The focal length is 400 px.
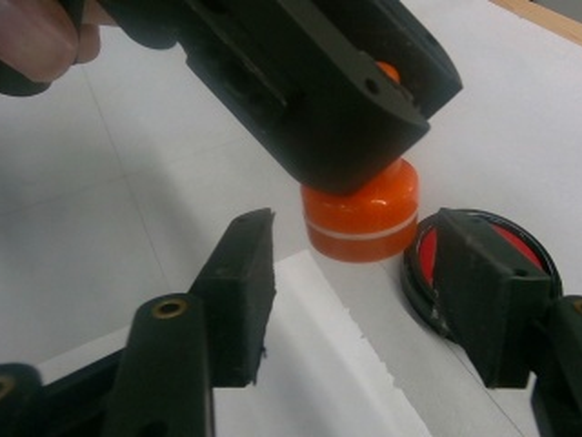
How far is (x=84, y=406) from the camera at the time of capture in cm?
6.3

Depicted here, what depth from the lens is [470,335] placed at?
0.268 feet

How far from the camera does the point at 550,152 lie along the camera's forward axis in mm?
236

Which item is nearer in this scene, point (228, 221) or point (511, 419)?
point (511, 419)

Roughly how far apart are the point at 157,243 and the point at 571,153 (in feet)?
0.820

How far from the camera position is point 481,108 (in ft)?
0.880

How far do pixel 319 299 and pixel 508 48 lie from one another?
295 millimetres

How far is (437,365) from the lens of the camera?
0.503 feet

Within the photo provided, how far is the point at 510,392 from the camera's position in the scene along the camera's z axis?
5.73 inches

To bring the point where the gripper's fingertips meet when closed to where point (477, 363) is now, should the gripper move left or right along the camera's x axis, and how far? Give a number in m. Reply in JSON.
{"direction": "right", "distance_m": 0.022}

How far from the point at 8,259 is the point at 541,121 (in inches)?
12.65

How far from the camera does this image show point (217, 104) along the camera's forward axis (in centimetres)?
27.3

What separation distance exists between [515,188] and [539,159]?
0.035m

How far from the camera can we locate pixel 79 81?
0.959 ft

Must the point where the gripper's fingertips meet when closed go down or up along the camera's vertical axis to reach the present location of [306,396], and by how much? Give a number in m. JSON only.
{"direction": "down", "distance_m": 0.060}

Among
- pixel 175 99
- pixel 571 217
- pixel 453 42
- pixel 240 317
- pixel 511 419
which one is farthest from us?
pixel 453 42

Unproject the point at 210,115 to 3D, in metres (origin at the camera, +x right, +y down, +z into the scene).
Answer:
(-0.053, -0.068, 0.264)

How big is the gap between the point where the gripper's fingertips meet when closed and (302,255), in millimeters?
80

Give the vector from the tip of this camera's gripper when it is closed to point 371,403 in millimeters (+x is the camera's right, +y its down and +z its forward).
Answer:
(13, 62, 34)

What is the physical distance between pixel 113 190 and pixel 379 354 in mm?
162

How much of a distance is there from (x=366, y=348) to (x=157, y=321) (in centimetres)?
11.3

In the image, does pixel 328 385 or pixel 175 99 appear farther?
pixel 175 99

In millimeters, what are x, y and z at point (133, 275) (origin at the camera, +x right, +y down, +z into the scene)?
(-71, 26, 185)

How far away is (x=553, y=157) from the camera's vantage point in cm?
23.3

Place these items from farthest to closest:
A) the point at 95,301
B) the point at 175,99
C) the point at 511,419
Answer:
the point at 175,99 > the point at 95,301 > the point at 511,419

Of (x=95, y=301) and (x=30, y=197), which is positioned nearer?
(x=95, y=301)

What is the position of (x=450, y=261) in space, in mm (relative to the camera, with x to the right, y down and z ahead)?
(38, 10, 91)
